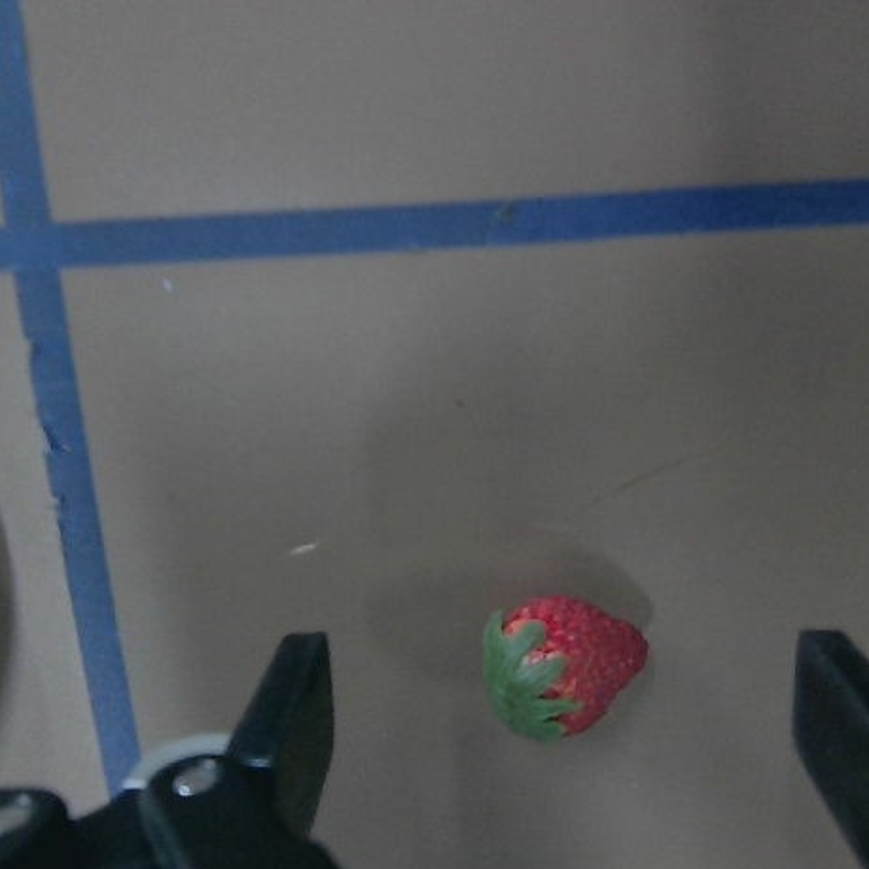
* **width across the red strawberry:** 1.5 in
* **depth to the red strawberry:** 7.7 in
